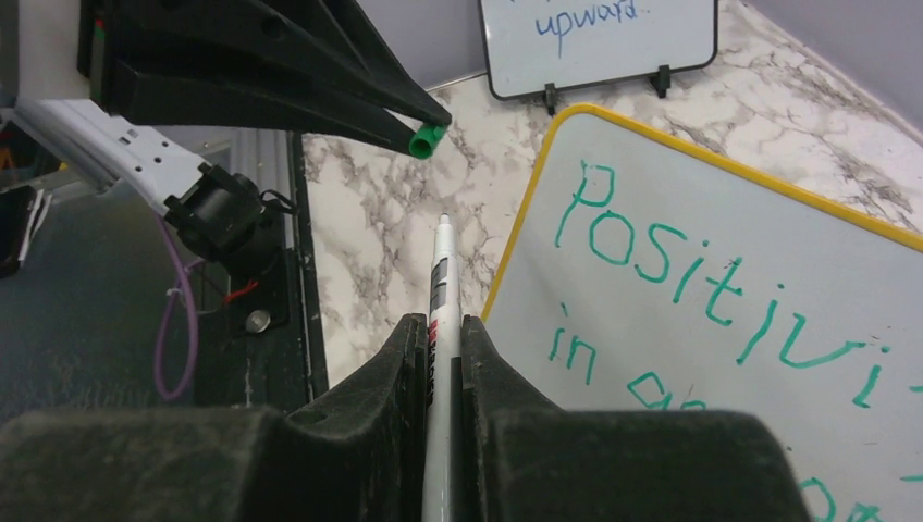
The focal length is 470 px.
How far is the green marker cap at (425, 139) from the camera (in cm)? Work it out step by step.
Real size ≈ 1.6 cm
Opposite edges: (415, 156), (434, 126)
Size in the image = √((434 - 415)² + (156 - 126)²) = 36 px
Depth = focal length × real size / size in the image = 470 × 1.6 / 36 = 20.9 cm
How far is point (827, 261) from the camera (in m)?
0.234
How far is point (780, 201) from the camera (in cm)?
24.1
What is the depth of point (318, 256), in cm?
58.6
